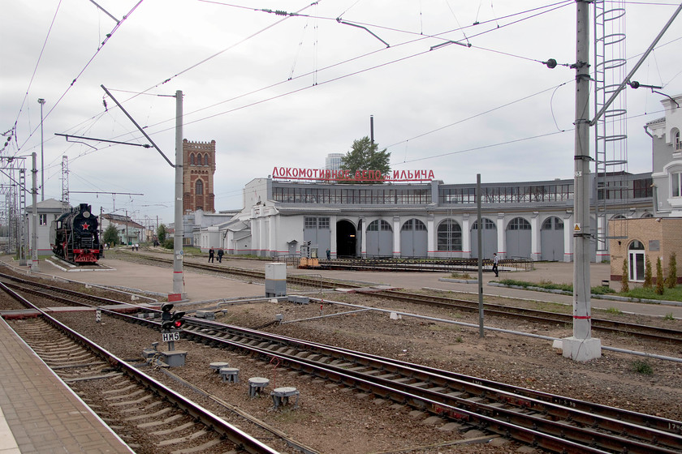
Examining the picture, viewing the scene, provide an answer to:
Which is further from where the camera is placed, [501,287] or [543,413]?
[501,287]

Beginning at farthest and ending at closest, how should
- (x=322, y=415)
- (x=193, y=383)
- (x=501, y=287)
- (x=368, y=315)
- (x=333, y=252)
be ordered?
(x=333, y=252) > (x=501, y=287) > (x=368, y=315) > (x=193, y=383) > (x=322, y=415)

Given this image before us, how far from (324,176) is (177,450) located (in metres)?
53.4

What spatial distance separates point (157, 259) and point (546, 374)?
2166 inches

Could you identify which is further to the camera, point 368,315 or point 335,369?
point 368,315

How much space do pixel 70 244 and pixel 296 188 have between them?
81.2 feet

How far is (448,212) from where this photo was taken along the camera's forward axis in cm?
5550

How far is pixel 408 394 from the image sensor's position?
8.17m

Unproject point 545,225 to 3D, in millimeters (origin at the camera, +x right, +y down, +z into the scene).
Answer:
(21193, -126, 53156)

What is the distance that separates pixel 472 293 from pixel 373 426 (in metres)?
18.6

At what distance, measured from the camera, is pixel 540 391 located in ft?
26.7

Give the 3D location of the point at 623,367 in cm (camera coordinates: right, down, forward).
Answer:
(579, 289, 1051)

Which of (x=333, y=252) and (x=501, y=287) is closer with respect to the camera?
(x=501, y=287)

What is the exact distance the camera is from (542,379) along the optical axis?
9.49m

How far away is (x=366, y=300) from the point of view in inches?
871

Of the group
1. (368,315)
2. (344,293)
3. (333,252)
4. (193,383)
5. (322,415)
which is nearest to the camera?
(322,415)

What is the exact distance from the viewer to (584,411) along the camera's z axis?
745 centimetres

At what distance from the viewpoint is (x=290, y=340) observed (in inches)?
493

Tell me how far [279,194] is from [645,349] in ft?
164

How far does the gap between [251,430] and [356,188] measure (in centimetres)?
5404

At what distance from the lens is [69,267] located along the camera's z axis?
4391cm

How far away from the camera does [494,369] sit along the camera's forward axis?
1024cm

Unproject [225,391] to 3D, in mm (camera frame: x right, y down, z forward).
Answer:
(-2054, 2919, 9094)
